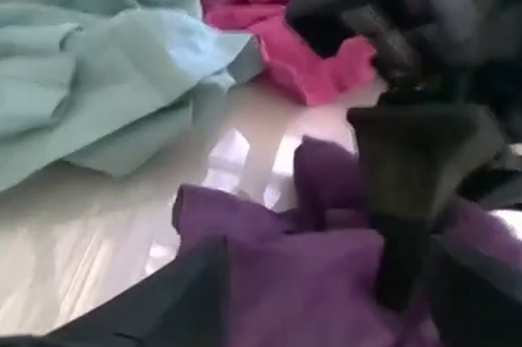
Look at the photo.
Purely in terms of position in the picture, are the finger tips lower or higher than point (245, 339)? higher
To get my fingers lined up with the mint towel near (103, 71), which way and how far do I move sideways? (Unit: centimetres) left: 10.6 cm
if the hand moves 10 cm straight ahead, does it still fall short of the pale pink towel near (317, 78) yes
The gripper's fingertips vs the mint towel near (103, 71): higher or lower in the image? lower
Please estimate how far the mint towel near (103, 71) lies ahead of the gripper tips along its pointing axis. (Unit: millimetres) 129 mm
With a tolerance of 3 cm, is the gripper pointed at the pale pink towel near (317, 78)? yes
